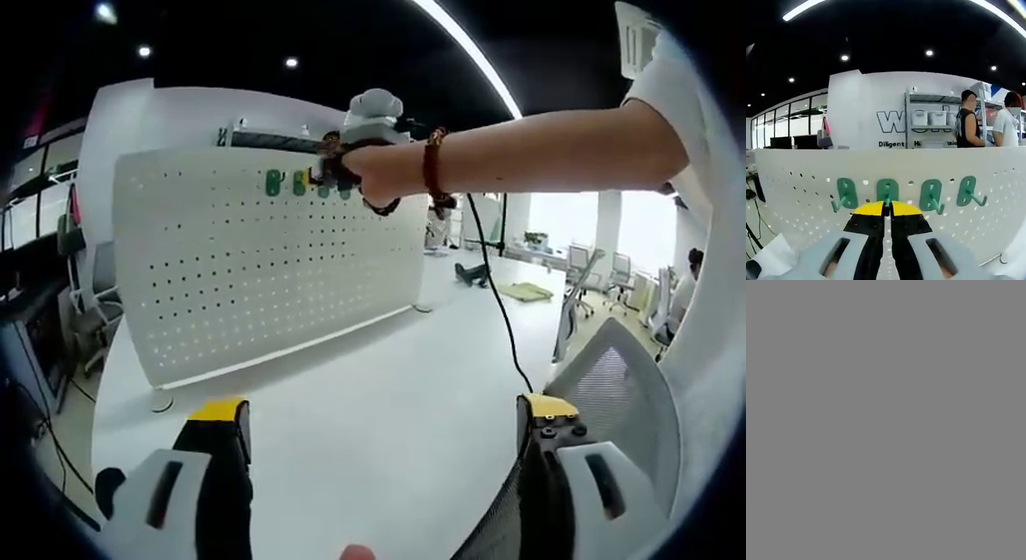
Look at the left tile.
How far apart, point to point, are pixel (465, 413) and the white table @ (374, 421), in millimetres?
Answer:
137 mm
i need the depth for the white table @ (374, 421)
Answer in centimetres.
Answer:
30.4 cm
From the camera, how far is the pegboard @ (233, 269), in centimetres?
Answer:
34.0 cm
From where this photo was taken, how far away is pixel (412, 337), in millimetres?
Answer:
548 mm
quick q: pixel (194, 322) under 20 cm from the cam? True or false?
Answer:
false
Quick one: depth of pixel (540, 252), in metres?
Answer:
2.902 m
